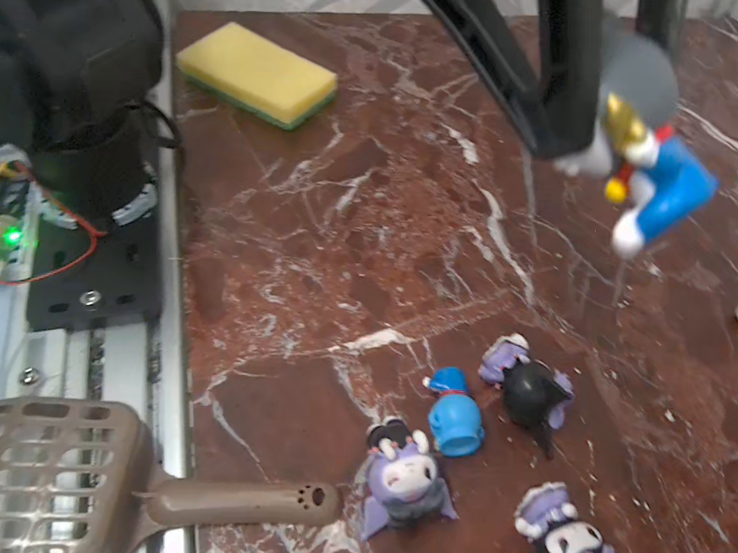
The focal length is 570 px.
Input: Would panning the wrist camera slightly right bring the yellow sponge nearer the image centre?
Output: no
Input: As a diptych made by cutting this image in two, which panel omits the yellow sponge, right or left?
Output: right
